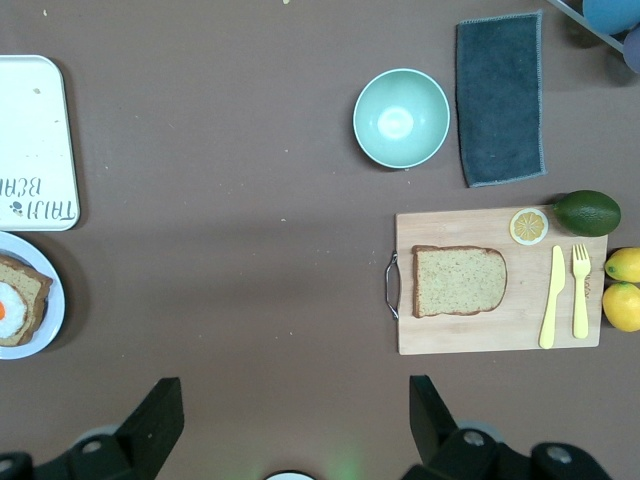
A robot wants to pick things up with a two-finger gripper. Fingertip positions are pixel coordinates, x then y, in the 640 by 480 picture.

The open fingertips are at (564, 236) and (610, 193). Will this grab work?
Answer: Yes

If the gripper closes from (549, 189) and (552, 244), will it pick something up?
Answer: No

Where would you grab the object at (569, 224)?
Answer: [[575, 242], [593, 183]]

